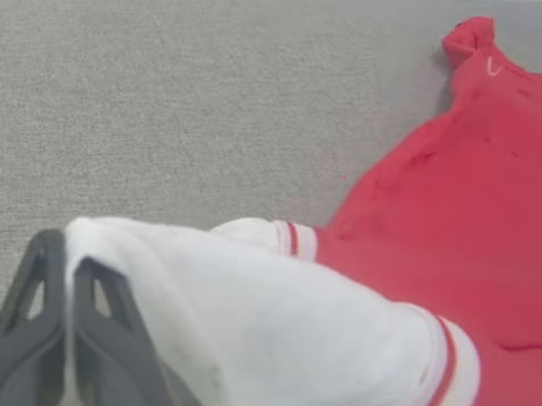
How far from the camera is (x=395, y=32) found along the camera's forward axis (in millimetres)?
444

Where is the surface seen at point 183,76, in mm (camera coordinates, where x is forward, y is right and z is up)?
(328, -49, 75)

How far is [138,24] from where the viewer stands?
366 mm

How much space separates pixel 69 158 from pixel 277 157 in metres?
0.106

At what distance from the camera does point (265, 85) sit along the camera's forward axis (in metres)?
0.344

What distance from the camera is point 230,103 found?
1.050ft

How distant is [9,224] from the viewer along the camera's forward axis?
0.708 ft

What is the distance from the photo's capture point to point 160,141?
0.279 metres

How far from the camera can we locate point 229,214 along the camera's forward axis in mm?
259

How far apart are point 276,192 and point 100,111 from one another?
10.0cm

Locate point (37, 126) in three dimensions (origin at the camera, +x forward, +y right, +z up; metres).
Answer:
(0.262, -0.114, 0.040)

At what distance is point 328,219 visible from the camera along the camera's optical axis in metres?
0.272

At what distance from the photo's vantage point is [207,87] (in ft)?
1.071

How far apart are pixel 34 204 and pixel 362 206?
15.1 centimetres

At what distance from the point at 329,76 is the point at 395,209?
0.114m

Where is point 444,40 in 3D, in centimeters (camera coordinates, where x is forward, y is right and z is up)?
(42.2, 11.1, 11.0)
